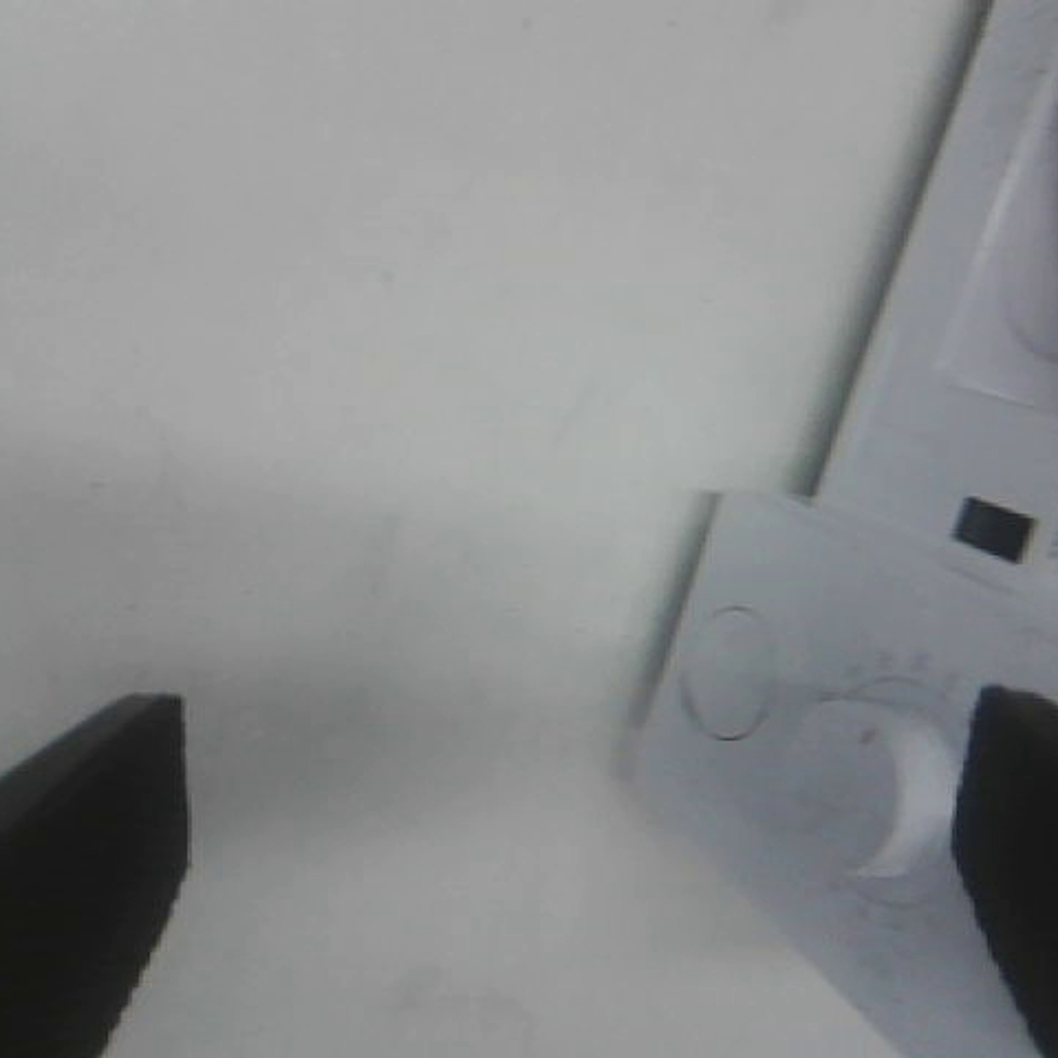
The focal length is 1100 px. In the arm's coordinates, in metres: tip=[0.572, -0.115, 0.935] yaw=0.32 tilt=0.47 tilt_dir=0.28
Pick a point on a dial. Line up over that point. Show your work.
Dial: at (904, 781)
Where the gripper would land: (227, 370)
Gap right in the picture ~ 0.106 m
Gap up in the picture ~ -0.070 m
Picture right, in the arm's axes = (cos(yaw), sin(yaw)) = (cos(0.32), sin(0.32)) = (0.949, 0.315)
Picture up, in the arm's axes = (-sin(yaw), cos(yaw)) = (-0.315, 0.949)
Move = gap right * picture right + gap up * picture up = 0.106 * (0.949, 0.315) + (-0.070) * (-0.315, 0.949) = (0.123, -0.033) m
Target = tip + move = (0.572, -0.115) + (0.123, -0.033) = (0.695, -0.148) m
Distance to move = sqrt(0.123**2 + (-0.033)**2) = 0.127 m
Lined up already (within 0.02 m)? 0.127 >= 0.02, so no
